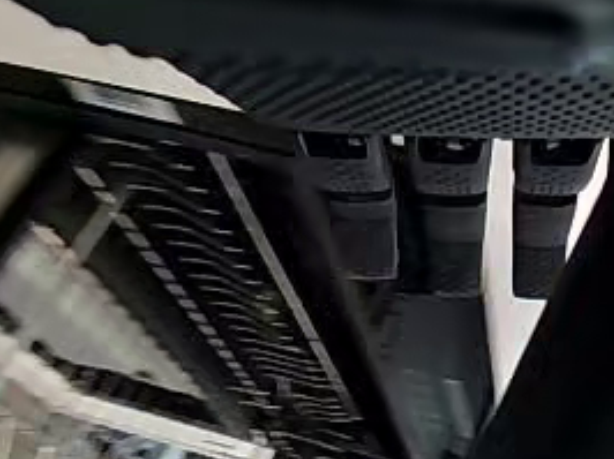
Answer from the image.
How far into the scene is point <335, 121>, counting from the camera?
I'd say 92 millimetres.
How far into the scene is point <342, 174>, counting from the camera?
I'd say 132 millimetres.
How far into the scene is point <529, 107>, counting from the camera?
I'd say 76 millimetres.
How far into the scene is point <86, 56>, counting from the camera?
I'd say 410 millimetres.
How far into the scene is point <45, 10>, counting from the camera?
I'd say 66 millimetres.
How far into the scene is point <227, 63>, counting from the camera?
I'd say 73 millimetres.
